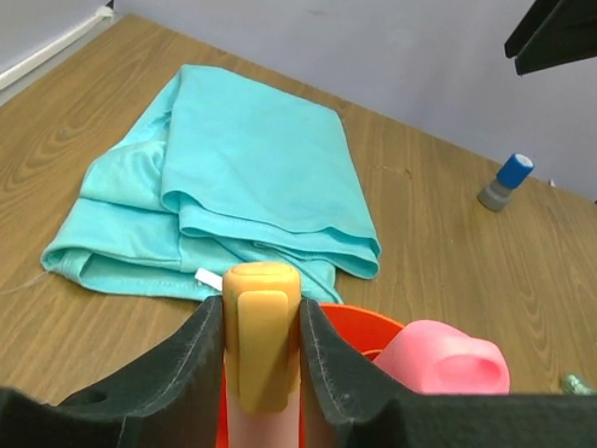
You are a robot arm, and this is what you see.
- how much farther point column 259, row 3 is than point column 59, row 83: 6.7 in
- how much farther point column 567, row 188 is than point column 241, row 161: 11.5 in
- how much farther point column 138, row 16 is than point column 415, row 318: 8.6 in
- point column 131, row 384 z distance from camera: 3.1 in
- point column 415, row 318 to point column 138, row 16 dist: 19.9 in
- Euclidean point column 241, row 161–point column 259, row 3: 11.8 in
